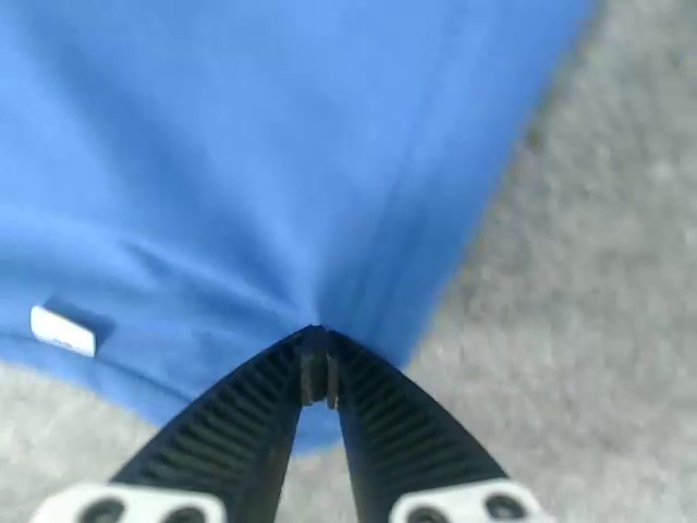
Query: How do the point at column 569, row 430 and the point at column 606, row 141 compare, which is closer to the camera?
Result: point at column 606, row 141
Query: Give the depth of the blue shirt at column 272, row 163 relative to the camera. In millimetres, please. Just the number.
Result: 109
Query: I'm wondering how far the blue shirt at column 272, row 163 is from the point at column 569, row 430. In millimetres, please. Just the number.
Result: 115
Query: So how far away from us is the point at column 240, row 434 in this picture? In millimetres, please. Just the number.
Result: 91
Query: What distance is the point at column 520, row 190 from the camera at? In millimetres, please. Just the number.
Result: 108
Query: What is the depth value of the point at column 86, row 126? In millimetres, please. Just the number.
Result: 108
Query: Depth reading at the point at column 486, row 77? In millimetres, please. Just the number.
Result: 96
